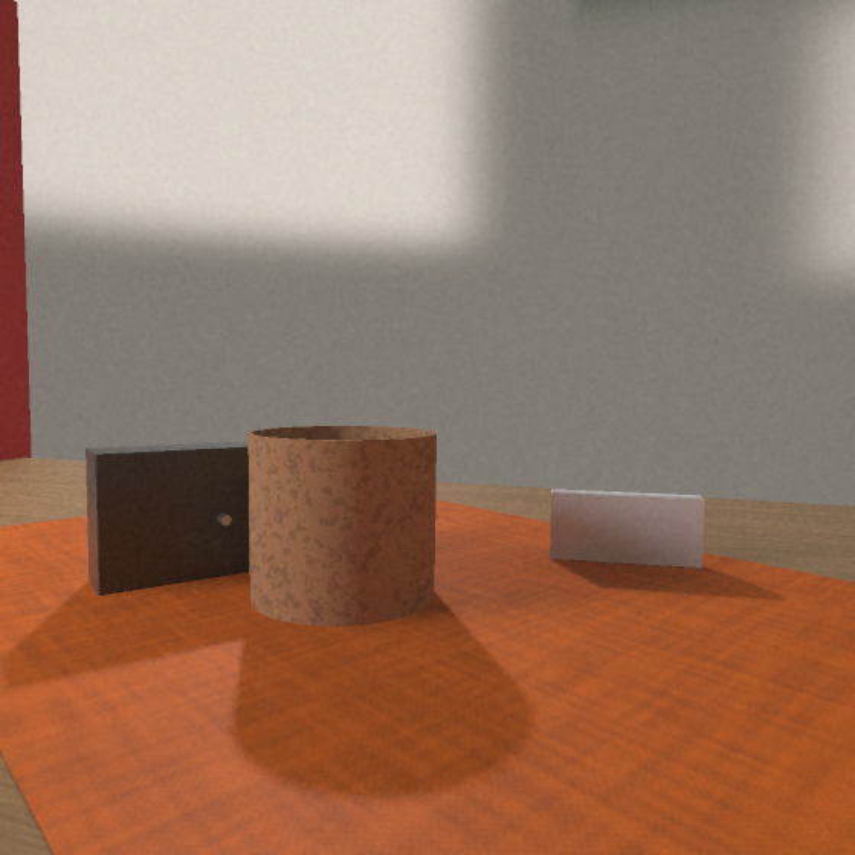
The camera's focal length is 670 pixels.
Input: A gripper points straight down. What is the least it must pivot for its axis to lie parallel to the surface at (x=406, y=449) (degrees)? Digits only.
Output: 0
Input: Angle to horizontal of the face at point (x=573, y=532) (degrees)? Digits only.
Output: 90
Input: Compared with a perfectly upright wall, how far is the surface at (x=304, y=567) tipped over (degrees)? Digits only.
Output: 0
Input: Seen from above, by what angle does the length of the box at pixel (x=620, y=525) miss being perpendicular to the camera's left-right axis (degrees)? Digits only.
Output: 78
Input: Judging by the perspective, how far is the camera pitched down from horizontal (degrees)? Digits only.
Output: 4
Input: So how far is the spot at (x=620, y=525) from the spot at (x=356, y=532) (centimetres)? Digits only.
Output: 17
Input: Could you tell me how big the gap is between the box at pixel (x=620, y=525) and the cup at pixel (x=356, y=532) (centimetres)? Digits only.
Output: 9
